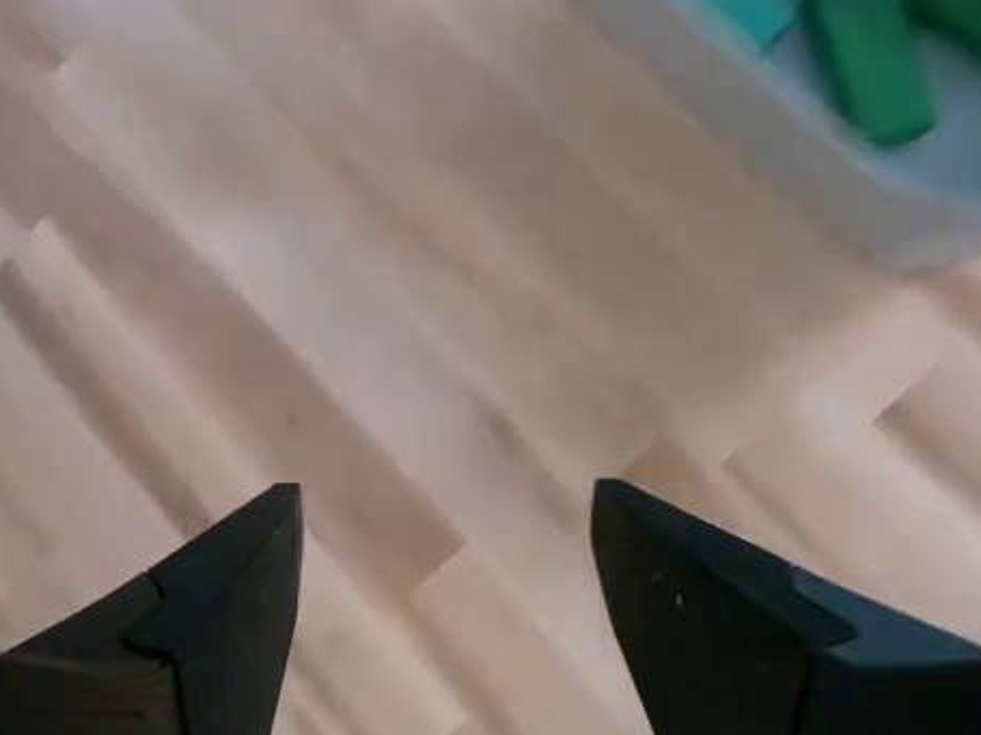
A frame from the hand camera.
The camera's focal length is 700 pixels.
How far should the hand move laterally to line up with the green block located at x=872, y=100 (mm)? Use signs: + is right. 151
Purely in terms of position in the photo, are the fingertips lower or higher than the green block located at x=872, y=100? lower
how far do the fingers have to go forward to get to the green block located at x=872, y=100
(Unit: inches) 6
